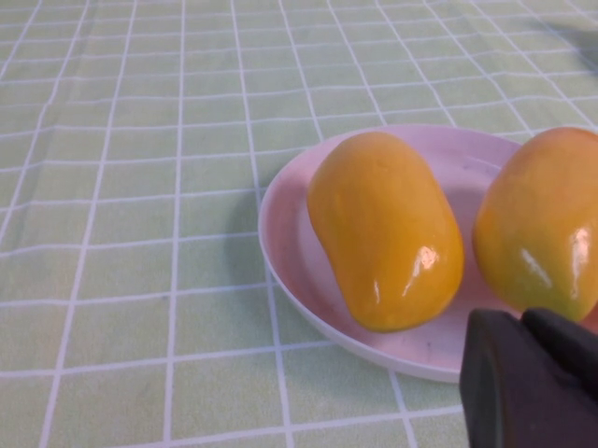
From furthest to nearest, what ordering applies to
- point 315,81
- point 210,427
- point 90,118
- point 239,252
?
point 315,81 > point 90,118 > point 239,252 > point 210,427

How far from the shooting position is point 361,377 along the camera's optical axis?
24.6 cm

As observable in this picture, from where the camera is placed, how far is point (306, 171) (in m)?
0.34

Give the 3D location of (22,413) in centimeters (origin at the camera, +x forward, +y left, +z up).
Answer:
(23.6, 11.3, -7.5)

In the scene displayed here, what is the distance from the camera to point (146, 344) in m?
0.26

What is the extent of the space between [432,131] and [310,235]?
113 millimetres

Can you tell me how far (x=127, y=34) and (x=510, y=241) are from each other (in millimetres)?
420

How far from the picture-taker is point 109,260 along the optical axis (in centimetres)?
30.2

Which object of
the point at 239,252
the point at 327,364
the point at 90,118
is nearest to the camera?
the point at 327,364

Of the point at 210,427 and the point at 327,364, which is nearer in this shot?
the point at 210,427

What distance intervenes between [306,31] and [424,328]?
1.164 ft

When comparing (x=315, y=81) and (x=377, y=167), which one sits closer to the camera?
(x=377, y=167)

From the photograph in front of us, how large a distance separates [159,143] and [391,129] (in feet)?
0.52

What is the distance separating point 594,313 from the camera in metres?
0.26

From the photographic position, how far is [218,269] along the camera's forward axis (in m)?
0.30

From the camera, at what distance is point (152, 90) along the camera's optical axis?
444mm

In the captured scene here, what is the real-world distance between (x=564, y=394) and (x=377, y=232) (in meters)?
0.16

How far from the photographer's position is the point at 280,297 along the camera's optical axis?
0.924ft

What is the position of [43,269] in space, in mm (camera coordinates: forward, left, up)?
(297, 132, -20)

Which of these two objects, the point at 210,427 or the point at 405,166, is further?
the point at 405,166

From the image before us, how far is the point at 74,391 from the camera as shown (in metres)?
0.24

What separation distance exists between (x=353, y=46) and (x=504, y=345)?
0.45 metres

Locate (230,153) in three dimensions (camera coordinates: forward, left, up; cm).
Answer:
(37.7, 4.4, 5.2)
